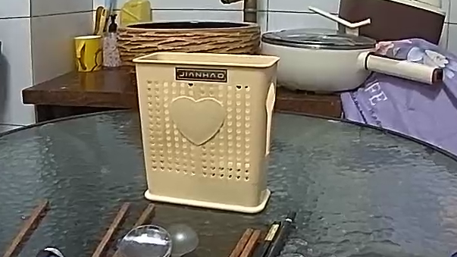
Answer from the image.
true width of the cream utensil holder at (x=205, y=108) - 13.9 cm.
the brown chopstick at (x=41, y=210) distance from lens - 46.3 cm.
